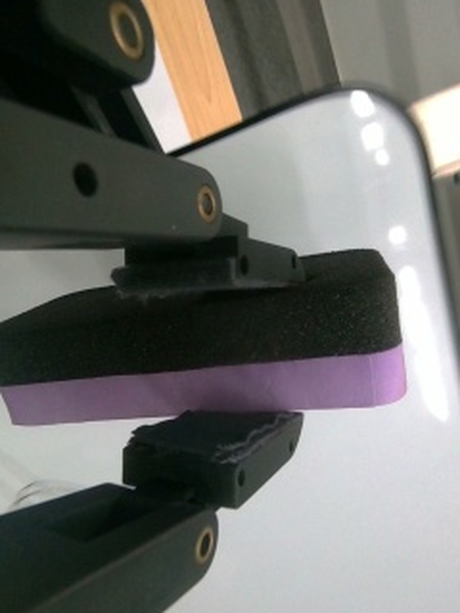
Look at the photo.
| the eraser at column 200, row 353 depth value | 10.8 cm. |
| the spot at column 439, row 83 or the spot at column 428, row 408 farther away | The spot at column 439, row 83. |
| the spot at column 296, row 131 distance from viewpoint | 15.6 cm. |
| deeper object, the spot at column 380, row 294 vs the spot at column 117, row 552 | The spot at column 380, row 294. |
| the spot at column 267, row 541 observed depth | 22.9 cm. |
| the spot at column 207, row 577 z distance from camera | 24.5 cm. |
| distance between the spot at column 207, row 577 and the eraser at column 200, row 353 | 20.5 cm. |
